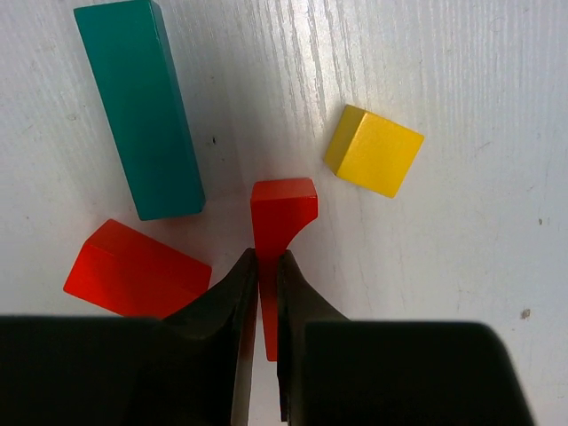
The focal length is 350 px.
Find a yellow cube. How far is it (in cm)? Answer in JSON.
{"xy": [371, 151], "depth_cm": 12.3}
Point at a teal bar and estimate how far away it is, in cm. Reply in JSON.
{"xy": [122, 35], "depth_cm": 11.4}
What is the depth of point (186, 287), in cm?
14.0
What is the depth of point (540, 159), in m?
0.15
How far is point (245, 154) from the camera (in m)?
0.14
